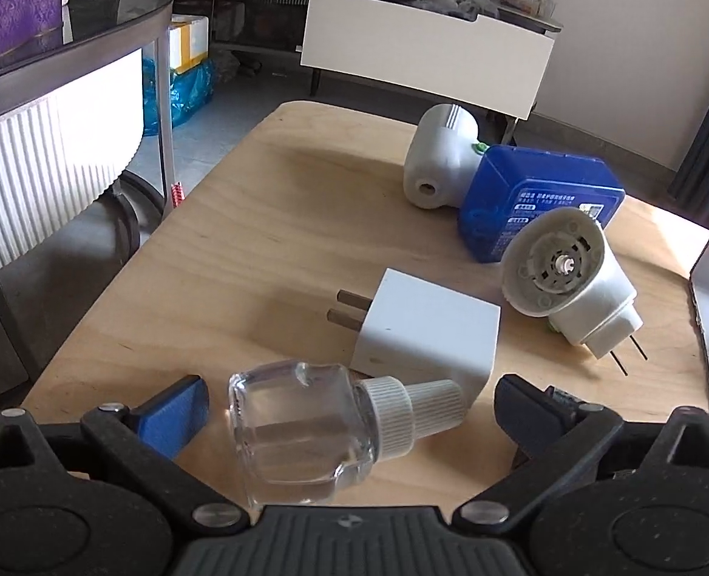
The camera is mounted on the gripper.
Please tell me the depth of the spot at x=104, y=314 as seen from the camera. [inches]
About 6.9 inches from the camera.
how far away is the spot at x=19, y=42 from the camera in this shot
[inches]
Somewhere near 10.1 inches.
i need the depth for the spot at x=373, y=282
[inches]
I'd say 8.6 inches.
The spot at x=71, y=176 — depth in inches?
The camera is 15.8 inches from the spot at x=71, y=176.
